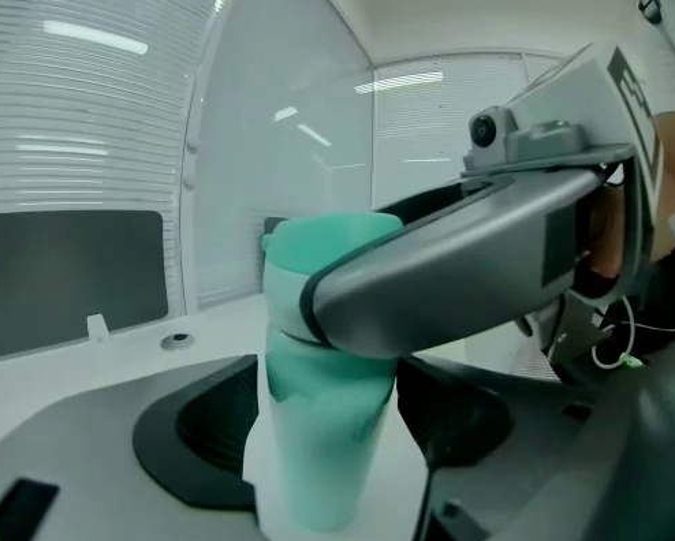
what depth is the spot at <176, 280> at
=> 424 mm.
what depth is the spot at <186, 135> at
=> 370 mm.
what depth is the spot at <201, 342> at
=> 352 mm.
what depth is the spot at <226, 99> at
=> 431 mm.
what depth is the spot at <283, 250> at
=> 82 mm.
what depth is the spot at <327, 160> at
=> 916 mm.
